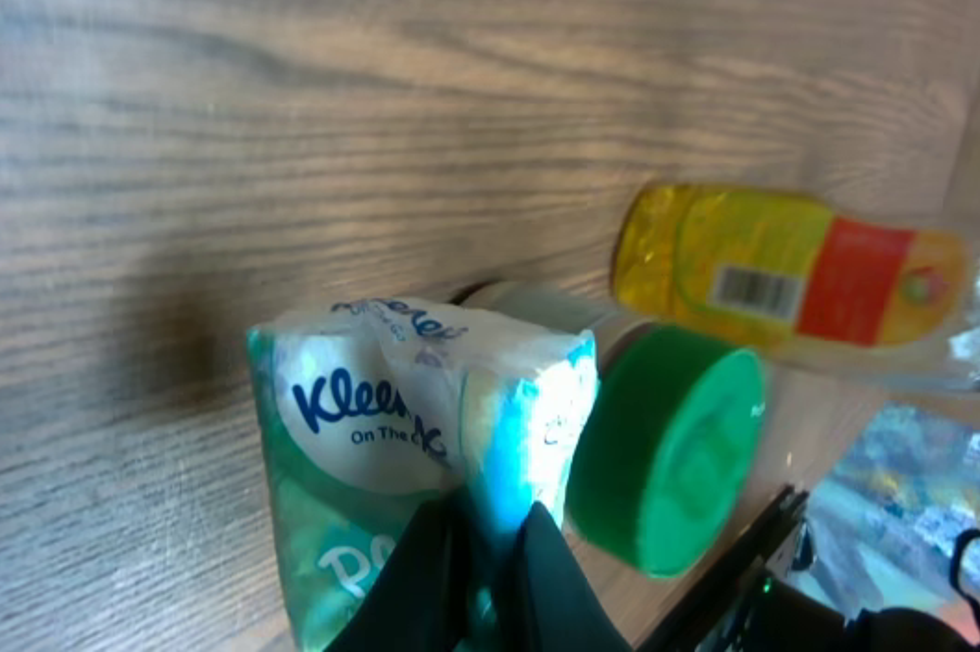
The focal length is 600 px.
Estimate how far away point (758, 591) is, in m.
0.453
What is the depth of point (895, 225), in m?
0.197
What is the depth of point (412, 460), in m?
0.091
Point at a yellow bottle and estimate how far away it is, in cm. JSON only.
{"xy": [916, 308], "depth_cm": 18.5}
